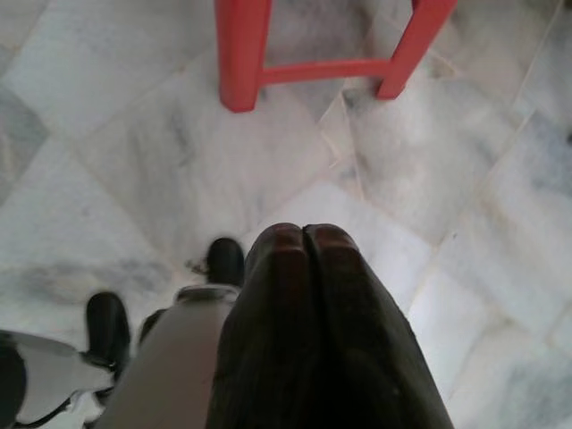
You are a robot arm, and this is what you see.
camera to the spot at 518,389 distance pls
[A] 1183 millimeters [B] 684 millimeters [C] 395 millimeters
B
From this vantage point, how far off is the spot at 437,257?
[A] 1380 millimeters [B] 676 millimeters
B
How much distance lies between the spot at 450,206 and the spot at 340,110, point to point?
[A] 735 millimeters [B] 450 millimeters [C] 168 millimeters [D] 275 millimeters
D
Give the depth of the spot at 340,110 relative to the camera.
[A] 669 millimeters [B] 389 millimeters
A
